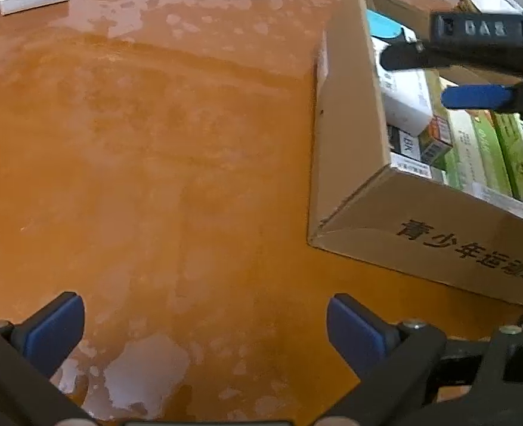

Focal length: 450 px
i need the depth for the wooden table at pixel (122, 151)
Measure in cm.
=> 31.8 centimetres
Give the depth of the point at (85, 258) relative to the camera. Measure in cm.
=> 27.1 centimetres
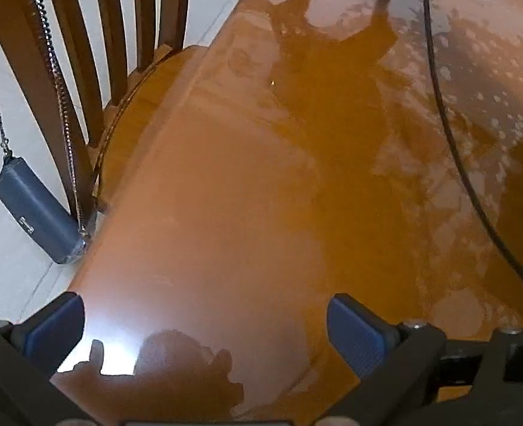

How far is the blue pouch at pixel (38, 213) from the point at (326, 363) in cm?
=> 55.4 centimetres
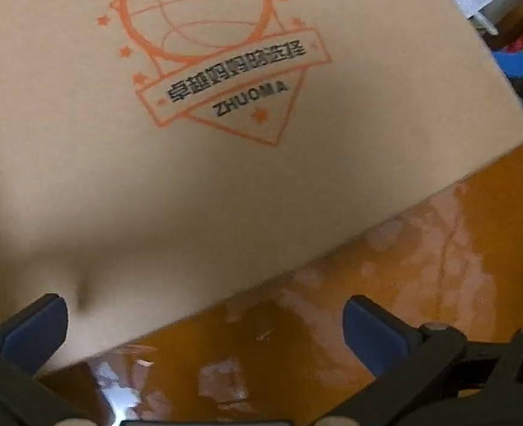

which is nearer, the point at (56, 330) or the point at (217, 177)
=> the point at (56, 330)
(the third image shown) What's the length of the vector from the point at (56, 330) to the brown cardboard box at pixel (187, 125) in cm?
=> 10.8 centimetres
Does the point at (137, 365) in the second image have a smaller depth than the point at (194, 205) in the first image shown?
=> yep
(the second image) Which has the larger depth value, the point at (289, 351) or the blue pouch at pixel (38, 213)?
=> the blue pouch at pixel (38, 213)
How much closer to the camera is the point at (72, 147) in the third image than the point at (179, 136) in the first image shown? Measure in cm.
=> 16.0 centimetres
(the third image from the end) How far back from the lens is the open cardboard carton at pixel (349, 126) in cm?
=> 30.7 centimetres
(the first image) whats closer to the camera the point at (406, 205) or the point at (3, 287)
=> the point at (3, 287)
